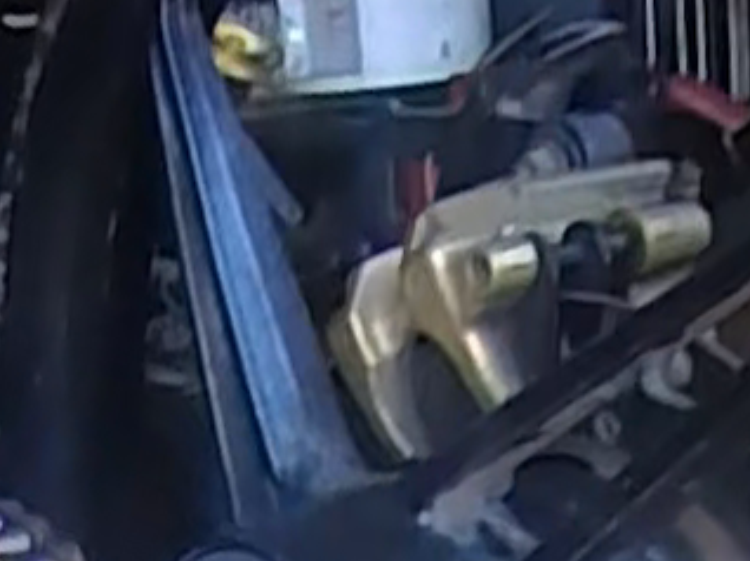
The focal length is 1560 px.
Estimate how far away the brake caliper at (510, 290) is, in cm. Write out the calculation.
Endpoints: (356, 405), (690, 163)
Physical span ~ 10.1 cm
Span in pixels = sqrt((690 - 356)**2 + (405 - 163)**2) = 412 px
Distance = focal length * physical span / span in pixels = 1560 * 10.1 / 412 = 38.2 cm
